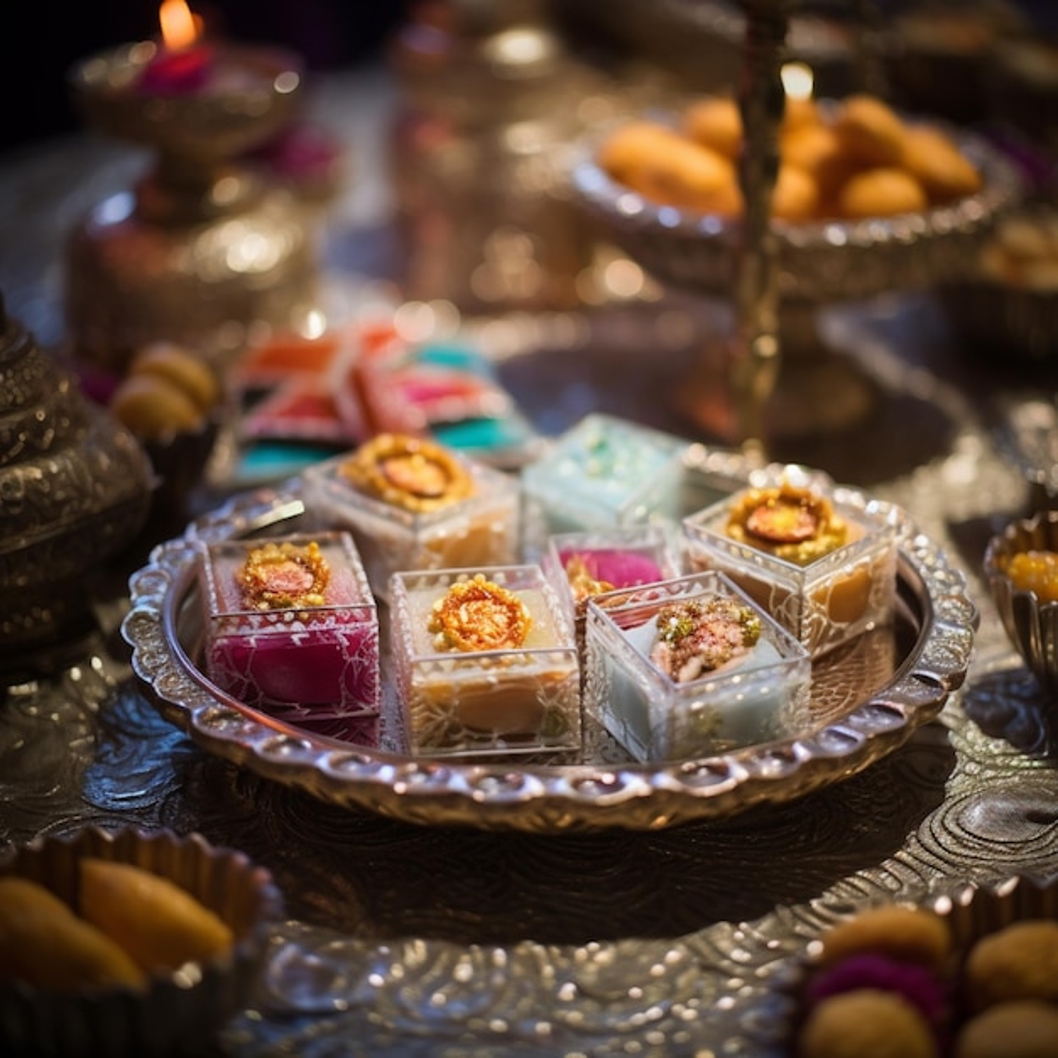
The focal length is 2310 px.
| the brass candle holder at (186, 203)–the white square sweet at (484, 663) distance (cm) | 38 |
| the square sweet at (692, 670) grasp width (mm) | 48 |
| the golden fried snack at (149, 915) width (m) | 0.02 |
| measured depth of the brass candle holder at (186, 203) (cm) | 91 |
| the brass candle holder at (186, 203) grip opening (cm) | 8 |
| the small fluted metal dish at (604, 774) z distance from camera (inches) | 22 |
